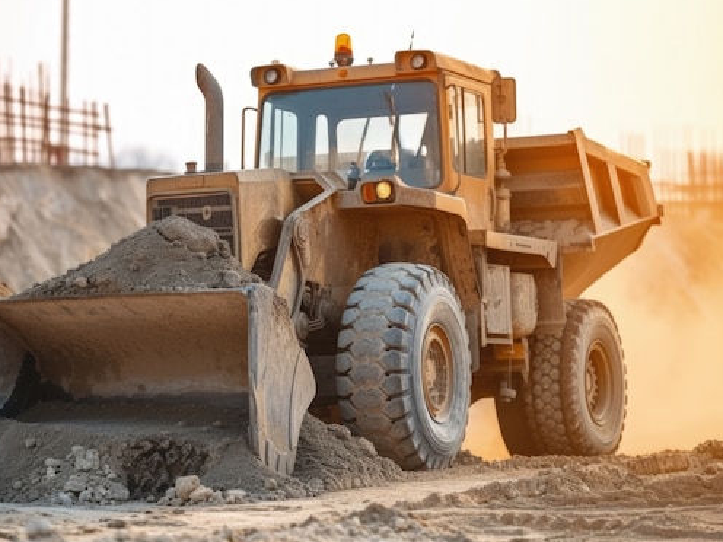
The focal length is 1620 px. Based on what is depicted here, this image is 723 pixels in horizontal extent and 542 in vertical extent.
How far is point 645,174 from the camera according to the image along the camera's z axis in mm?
15593

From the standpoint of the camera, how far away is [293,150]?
1244cm

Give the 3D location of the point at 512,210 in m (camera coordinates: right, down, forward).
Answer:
(1.29, -0.52, 13.81)

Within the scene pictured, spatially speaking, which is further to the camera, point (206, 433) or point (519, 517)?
point (206, 433)

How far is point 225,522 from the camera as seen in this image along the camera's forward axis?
7.69 metres

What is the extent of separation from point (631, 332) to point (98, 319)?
14.7m

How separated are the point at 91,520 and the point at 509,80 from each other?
660 centimetres

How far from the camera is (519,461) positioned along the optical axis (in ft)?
41.6

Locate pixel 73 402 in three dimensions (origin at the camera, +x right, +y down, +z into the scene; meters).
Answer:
(-1.88, 0.86, 10.53)

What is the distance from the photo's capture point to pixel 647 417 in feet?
63.0

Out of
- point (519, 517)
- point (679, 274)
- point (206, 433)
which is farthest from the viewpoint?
point (679, 274)

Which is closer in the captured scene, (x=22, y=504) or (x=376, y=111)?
(x=22, y=504)

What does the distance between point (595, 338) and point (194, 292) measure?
5.89 metres

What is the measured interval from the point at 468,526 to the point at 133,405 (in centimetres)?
321

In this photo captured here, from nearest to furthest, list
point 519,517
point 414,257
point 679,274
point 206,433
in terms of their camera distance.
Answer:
point 519,517 < point 206,433 < point 414,257 < point 679,274

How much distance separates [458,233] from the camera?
1197cm

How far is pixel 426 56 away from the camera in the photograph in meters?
12.0

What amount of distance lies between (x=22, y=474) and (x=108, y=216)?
29.5 m

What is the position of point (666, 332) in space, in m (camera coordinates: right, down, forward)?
(4.35, 0.88, 23.00)

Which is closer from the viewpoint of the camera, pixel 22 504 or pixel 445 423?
pixel 22 504

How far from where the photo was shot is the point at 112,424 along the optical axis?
989 centimetres

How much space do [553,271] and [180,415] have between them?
469 cm

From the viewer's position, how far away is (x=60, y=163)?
3939 centimetres
